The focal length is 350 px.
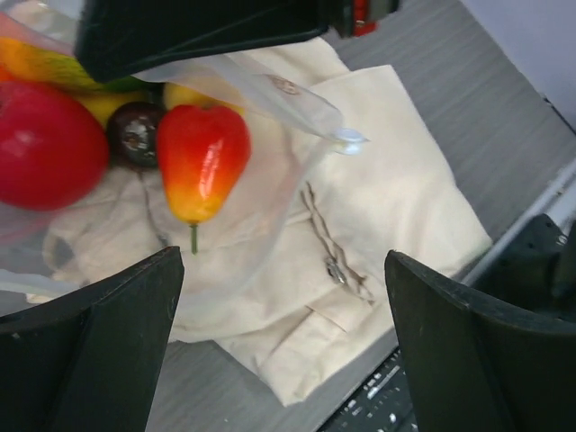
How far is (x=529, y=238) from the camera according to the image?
1.297 feet

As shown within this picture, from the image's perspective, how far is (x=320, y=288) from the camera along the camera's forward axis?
301mm

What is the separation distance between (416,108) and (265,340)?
0.31 meters

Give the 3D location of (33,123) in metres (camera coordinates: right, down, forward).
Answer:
(-0.148, -0.055, 0.203)

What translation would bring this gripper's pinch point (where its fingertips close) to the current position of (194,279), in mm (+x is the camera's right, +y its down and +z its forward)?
(-70, 31, 124)

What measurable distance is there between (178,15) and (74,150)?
15.2 centimetres

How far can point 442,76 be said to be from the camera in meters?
0.44

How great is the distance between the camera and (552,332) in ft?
0.20

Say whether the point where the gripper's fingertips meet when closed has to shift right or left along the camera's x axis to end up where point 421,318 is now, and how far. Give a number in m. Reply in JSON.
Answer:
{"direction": "right", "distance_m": 0.042}

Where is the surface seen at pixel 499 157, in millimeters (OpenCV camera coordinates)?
(258, -74, 426)

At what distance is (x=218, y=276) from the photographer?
28.5 cm

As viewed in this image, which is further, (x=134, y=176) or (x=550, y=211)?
(x=550, y=211)

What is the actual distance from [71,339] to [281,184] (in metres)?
0.26

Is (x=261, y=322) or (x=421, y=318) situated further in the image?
(x=261, y=322)

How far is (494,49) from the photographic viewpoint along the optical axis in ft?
1.55

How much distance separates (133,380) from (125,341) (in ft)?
0.05

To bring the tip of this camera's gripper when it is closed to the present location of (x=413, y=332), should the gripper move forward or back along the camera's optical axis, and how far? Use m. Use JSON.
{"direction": "back", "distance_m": 0.037}

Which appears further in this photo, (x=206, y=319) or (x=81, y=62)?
(x=206, y=319)

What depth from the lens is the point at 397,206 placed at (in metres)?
0.34

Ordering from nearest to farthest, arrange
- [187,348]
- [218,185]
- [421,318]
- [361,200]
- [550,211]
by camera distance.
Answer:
1. [421,318]
2. [218,185]
3. [187,348]
4. [361,200]
5. [550,211]

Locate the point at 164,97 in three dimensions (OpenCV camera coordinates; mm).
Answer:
(-95, -92, 269)

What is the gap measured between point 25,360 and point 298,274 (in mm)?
250

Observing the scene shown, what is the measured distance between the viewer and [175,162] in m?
0.22

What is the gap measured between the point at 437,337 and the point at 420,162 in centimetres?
29.4

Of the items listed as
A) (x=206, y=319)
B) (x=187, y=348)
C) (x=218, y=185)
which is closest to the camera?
(x=218, y=185)

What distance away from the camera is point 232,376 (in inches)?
11.68

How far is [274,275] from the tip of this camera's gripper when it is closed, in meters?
0.15
